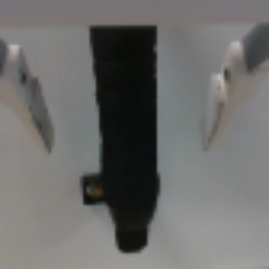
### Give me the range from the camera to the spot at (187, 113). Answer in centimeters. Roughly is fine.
Approximately 31 cm

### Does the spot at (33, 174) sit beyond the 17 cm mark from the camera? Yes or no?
Yes

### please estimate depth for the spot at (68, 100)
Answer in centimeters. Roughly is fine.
Approximately 28 cm

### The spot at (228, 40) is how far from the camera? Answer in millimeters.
Approximately 301 mm

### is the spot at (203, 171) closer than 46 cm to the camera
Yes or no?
Yes

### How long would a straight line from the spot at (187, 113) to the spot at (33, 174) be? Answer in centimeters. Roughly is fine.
Approximately 15 cm

